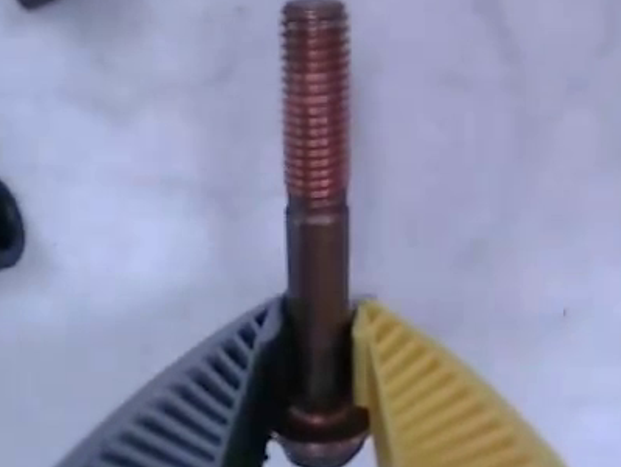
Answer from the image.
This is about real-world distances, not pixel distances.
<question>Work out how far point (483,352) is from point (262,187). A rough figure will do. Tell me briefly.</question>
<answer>It's about 64 millimetres.</answer>
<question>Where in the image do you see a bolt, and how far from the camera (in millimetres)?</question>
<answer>(313,136), 104 millimetres</answer>
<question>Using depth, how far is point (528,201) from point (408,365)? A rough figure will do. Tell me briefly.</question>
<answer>They're about 49 millimetres apart.</answer>
